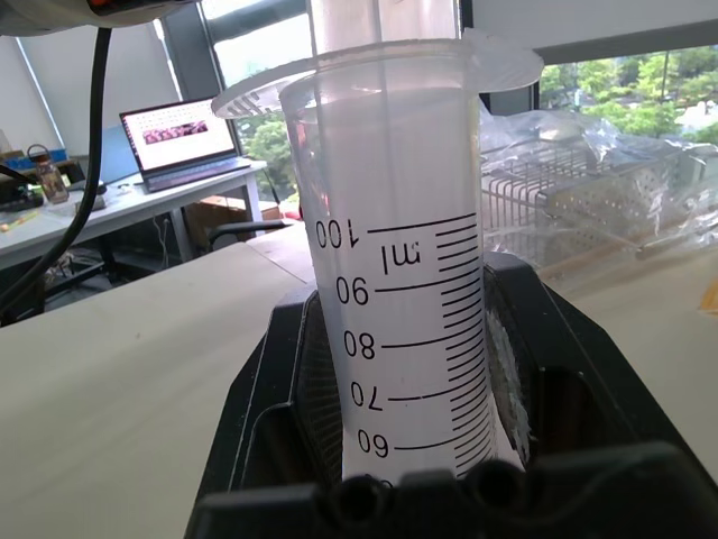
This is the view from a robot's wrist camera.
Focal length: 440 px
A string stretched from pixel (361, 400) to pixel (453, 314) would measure 2 centimetres.
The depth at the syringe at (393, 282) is 7 centimetres.
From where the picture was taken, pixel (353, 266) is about 7 centimetres away.
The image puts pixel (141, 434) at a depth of 27 centimetres.
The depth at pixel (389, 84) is 7 centimetres.
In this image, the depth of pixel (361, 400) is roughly 8 centimetres.
